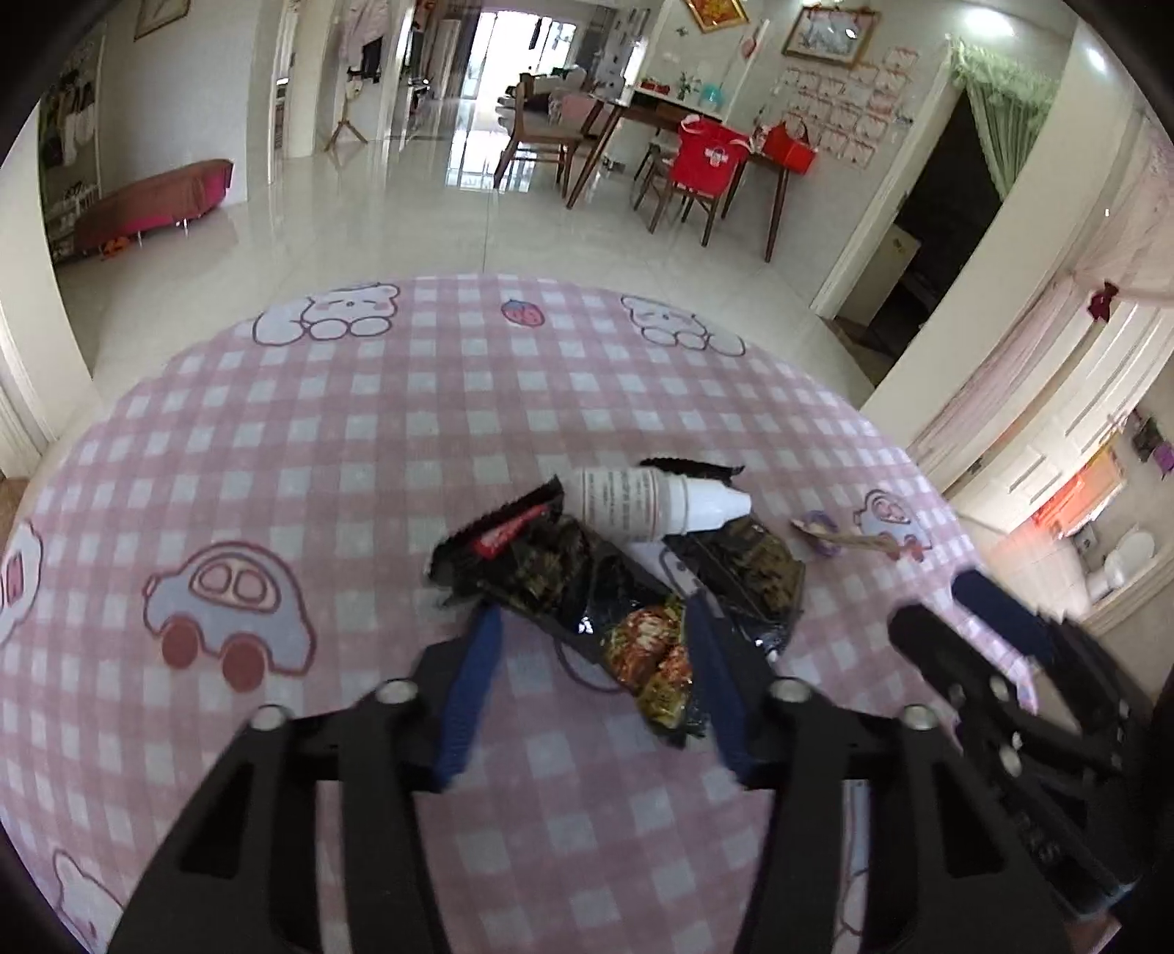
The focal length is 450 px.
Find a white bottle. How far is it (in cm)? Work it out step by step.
Location: (661, 503)
Edges: (653, 467), (655, 540)
Apparent size = √((655 − 653)² + (540 − 467)²) = 73 px
Real size ≈ 2.3 cm
Distance from the camera = focal length × real size / apparent size = 450 × 2.3 / 73 = 14.2 cm
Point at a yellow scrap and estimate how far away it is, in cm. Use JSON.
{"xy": [852, 539], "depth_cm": 18.3}
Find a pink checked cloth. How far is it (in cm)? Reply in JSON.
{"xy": [294, 441], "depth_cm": 14.0}
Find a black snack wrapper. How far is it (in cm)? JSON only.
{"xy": [544, 573], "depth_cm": 12.2}
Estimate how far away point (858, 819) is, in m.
0.103
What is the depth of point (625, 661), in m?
0.119
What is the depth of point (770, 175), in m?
2.415
